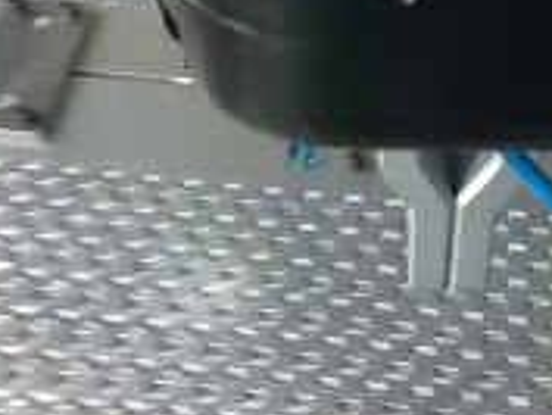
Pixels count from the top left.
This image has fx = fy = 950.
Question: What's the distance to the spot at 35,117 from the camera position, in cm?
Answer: The spot at 35,117 appears at a camera distance of 50.0 cm.

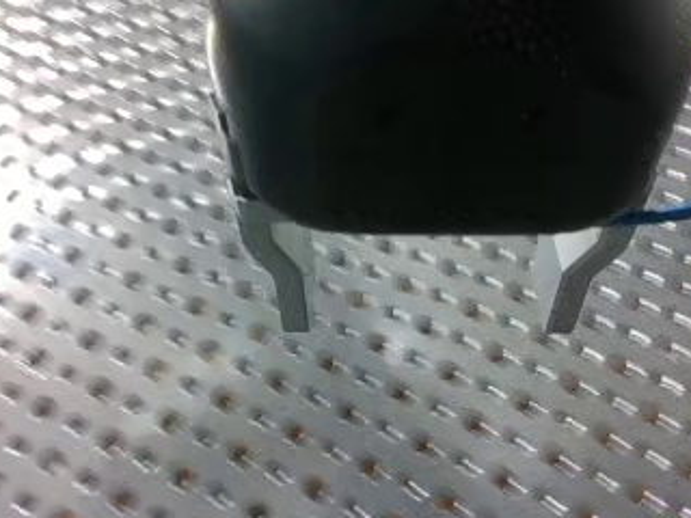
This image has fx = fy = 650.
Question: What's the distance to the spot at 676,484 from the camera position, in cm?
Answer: The spot at 676,484 appears at a camera distance of 21.2 cm.

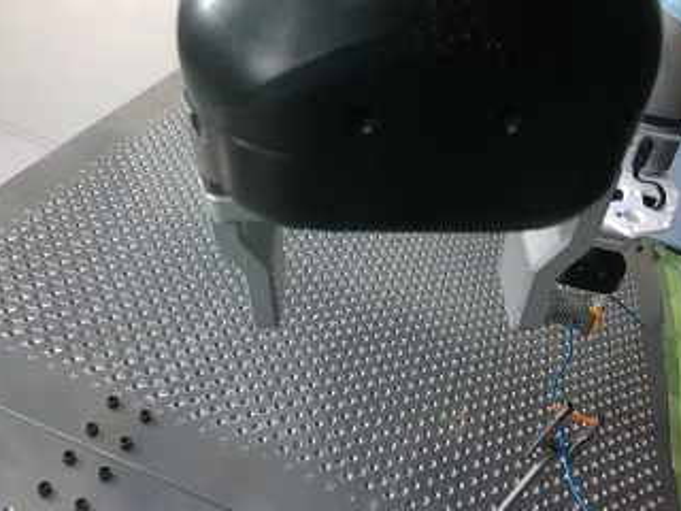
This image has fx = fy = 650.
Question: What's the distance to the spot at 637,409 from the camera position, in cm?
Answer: The spot at 637,409 appears at a camera distance of 72.5 cm.

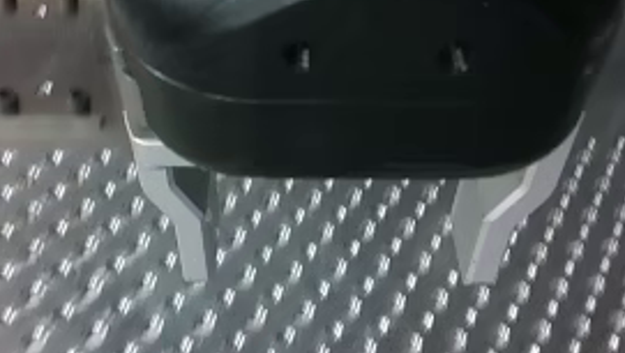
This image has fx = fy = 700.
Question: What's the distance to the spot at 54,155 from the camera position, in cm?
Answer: The spot at 54,155 appears at a camera distance of 30.3 cm.

